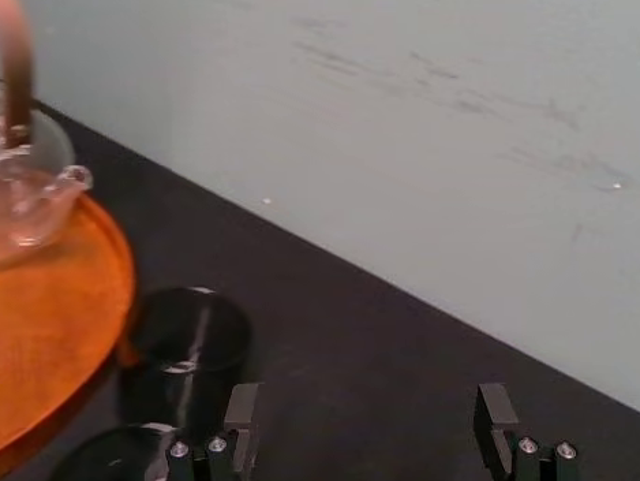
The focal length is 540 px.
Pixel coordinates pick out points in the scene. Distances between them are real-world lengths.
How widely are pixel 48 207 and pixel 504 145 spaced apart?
12.46 inches

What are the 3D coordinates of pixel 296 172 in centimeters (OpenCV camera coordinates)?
(-2.0, -6.1, 48.8)

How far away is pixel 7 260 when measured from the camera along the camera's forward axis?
35.2 cm

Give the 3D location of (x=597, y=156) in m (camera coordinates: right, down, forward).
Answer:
(0.198, -0.060, 0.372)

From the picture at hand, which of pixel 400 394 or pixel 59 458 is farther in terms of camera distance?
pixel 400 394

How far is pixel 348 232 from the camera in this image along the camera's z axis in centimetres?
48.5

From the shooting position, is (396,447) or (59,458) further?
(396,447)

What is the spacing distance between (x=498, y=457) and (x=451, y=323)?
0.308 meters

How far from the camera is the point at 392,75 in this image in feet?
1.372

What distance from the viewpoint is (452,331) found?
445mm

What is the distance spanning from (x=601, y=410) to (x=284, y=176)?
12.93 inches

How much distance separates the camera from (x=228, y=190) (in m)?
0.528

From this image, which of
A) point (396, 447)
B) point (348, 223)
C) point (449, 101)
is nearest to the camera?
point (396, 447)

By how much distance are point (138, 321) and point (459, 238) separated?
0.864ft

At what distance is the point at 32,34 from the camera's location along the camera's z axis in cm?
57.7

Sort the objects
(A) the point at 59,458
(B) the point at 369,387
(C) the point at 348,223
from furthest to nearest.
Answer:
(C) the point at 348,223 → (B) the point at 369,387 → (A) the point at 59,458

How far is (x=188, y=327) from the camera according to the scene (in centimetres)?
32.0

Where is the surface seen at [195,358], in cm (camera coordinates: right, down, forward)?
(-7.5, 7.2, 33.0)

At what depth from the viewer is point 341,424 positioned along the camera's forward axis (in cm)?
33.0

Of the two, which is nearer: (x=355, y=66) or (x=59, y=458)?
(x=59, y=458)

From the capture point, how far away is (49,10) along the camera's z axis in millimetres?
554

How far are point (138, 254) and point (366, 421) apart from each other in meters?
0.213

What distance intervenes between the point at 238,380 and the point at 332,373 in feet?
0.326
